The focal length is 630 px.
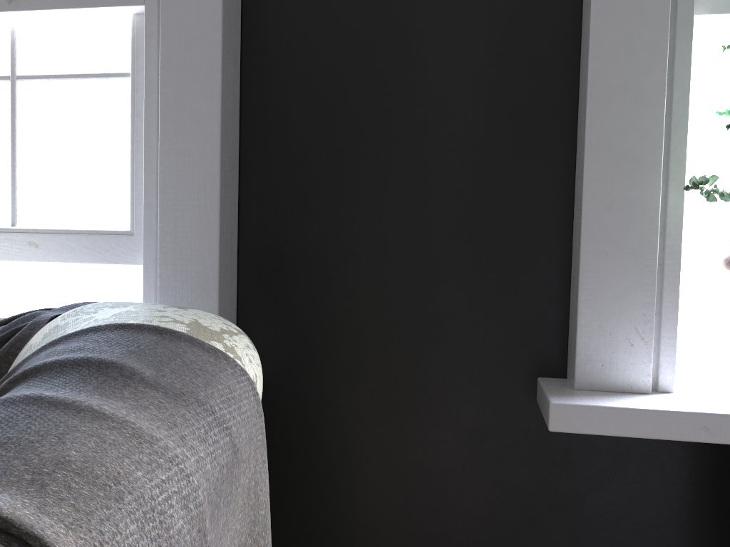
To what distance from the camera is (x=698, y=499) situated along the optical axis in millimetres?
1649

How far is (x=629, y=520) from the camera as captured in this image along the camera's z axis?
1683mm

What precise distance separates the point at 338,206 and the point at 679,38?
0.94 metres

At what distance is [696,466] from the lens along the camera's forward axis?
1647mm

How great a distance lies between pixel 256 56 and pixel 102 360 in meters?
1.31

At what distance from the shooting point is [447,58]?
1.71m

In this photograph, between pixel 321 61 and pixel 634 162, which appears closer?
pixel 634 162

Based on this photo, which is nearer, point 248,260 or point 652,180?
point 652,180

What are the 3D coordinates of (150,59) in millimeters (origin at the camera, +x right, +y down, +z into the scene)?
(-593, -625, 1743)

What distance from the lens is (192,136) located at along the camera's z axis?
1.70 meters

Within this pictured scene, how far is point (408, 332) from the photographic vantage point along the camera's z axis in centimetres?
176

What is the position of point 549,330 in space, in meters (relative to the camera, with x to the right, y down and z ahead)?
(0.49, 0.12, 1.70)

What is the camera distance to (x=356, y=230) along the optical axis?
177 cm

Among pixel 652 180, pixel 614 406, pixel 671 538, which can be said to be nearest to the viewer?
pixel 614 406

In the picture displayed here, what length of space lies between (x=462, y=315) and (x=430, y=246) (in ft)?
0.68

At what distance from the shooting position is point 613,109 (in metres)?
1.51

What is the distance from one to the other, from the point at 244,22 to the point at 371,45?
379 mm

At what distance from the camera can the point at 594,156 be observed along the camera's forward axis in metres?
1.52

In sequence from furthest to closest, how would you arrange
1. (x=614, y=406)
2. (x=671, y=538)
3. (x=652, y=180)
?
1. (x=671, y=538)
2. (x=652, y=180)
3. (x=614, y=406)

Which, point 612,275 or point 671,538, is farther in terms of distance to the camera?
point 671,538

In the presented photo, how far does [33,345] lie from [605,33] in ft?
4.59

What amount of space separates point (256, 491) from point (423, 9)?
1394mm

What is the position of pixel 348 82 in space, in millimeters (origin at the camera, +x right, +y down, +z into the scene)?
(-47, -566, 1761)
